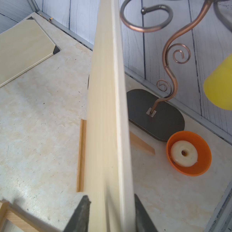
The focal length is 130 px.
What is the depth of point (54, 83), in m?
0.53
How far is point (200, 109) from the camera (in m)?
0.41
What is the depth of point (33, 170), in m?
0.41
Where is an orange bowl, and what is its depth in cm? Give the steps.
Location: (203, 160)
Edges: (174, 167), (203, 139)
Apparent size = √((203 − 174)² + (167 − 139)²) = 40 px
Actual size ≈ 10.5 cm
Distance = focal length × actual size / apparent size = 130 × 10.5 / 40 = 34.1 cm
